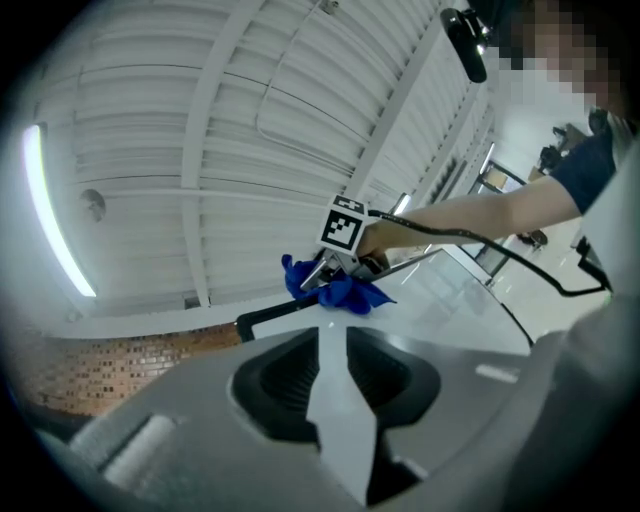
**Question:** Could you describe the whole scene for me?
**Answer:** This is a tilted, wide-angle indoor view with a white ribbed ceiling, a bright tube light on the left and a strip of brick wall below it. On the right, a person in a dark short-sleeved top with a blurred face reaches out an arm towards a device bearing a black-and-white square marker, next to something blue and crumpled. The grey and black parts of a gripper fill the foreground.

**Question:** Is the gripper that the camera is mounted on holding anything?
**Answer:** Nothing can be seen held in the gripper at the bottom of the picture.

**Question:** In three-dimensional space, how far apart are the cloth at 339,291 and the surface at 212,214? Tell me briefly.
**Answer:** It's about 1.34 meters.

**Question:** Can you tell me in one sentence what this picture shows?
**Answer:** A fisheye view from a gripper shows a person's arm reaching over a white surface with a marker-tagged device near a crumpled blue cloth-like item.

